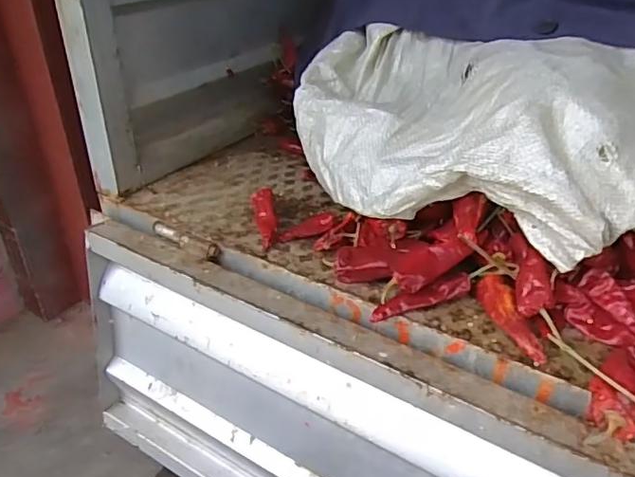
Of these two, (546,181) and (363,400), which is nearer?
(546,181)

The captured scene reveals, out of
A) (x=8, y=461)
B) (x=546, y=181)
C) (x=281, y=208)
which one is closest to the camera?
(x=546, y=181)

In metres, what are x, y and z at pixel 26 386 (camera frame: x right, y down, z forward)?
(-0.623, 0.316, 1.131)

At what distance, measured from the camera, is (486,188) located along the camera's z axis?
0.455 meters

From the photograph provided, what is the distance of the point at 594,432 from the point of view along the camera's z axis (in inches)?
14.99

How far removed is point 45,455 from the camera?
994 millimetres

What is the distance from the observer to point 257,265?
0.539 meters

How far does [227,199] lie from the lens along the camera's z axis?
64.0cm

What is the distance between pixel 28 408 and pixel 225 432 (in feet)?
2.270

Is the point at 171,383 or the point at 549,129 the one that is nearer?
the point at 549,129

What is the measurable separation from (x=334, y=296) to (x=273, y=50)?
0.476 m

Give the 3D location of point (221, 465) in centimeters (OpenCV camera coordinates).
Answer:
(-11.4, 26.8, 63.0)

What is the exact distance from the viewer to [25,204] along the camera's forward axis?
116.7 centimetres

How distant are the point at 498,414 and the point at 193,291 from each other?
0.962ft

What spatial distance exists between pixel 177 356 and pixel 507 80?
445mm

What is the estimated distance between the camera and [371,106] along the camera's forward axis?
0.555 metres

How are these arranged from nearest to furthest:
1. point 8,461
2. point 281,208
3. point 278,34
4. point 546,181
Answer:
point 546,181 < point 281,208 < point 278,34 < point 8,461

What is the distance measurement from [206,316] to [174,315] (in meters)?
0.040

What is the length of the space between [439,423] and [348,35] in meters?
0.458

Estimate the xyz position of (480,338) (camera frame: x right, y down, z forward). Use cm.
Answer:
(13.3, 8.2, 44.6)

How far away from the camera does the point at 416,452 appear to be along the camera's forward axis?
455 mm

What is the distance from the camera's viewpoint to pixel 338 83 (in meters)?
0.634

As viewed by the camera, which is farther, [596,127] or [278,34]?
[278,34]
